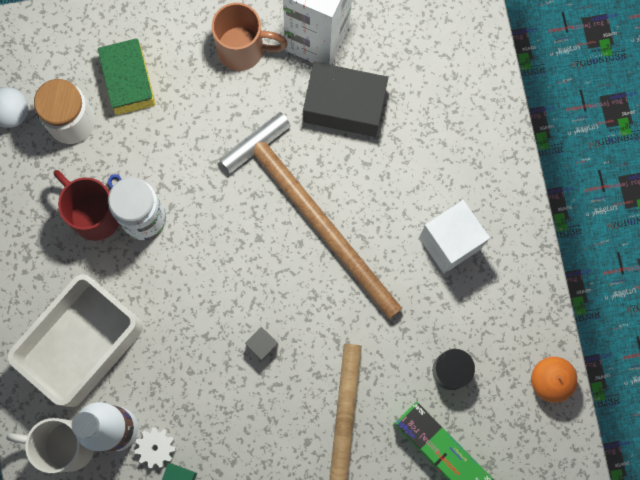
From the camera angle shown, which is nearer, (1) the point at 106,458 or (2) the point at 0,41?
(1) the point at 106,458

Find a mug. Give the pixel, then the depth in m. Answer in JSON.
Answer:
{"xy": [53, 446], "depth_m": 1.589}

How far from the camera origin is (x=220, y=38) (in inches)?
66.61

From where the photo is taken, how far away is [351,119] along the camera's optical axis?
161.7cm

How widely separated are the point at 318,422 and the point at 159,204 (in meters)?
0.367

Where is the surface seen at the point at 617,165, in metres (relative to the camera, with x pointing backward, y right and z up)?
(-2.353, 0.598, 0.150)

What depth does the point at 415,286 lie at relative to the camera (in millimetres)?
1637

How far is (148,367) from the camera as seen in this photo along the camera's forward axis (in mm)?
1614

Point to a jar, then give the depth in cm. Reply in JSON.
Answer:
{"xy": [137, 208], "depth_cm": 151.8}

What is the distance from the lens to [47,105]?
5.164ft

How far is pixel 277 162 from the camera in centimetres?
164.3

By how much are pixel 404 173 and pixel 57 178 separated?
483 millimetres

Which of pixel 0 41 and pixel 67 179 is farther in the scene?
pixel 0 41

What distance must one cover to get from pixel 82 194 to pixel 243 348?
0.313 m

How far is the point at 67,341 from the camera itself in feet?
5.302

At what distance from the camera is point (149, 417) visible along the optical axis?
160.1 centimetres

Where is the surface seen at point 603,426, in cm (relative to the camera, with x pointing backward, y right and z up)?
(-225.9, 54.7, -36.0)

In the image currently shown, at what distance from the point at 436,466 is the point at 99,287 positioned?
20.09 inches
